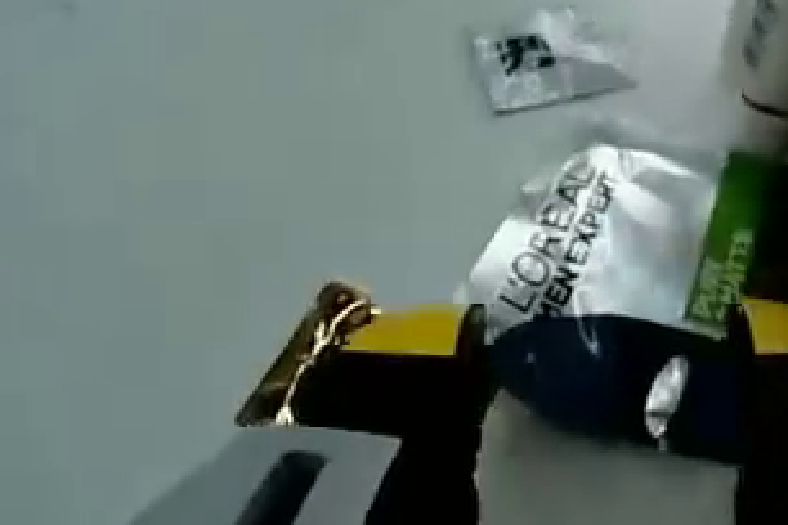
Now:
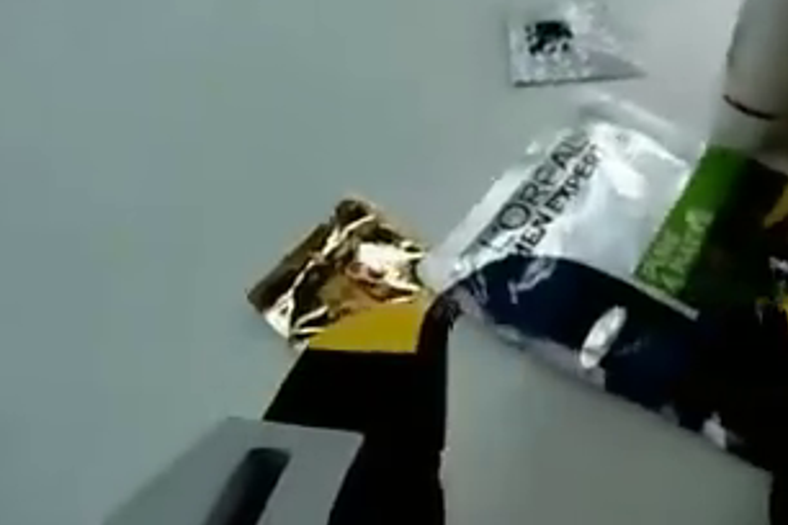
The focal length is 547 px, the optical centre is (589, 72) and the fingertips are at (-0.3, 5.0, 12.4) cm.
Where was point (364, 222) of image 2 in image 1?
[353, 309]
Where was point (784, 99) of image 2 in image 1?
out of view
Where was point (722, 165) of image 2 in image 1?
[750, 175]
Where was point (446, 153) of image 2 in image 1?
[435, 206]
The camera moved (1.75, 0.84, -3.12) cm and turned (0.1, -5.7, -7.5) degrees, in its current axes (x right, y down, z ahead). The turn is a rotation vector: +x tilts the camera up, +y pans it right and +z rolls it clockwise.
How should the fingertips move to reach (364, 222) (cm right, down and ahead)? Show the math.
Match in image 1: (353, 309)
Lens distortion: too large to triangulate
Estimated depth ≈ 19.2 cm
Right of the camera ≈ -8.6 cm
Down from the camera ≈ 5.8 cm
Offset = (right, down, depth) - fingertips = (-8.6, 5.8, 19.2) - (-0.3, 5.0, 12.4) = (-8.3, 0.8, 6.8) cm
Between the fingers? no
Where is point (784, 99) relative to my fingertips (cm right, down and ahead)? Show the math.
Match in image 1: out of view, so can't triangulate
Estimated depth ≈ 20.3 cm
Right of the camera ≈ 7.6 cm
Down from the camera ≈ 1.0 cm
Offset = (right, down, depth) - fingertips = (7.6, 1.0, 20.3) - (-0.3, 5.0, 12.4) = (7.9, -4.0, 7.9) cm
Between the fingers? no
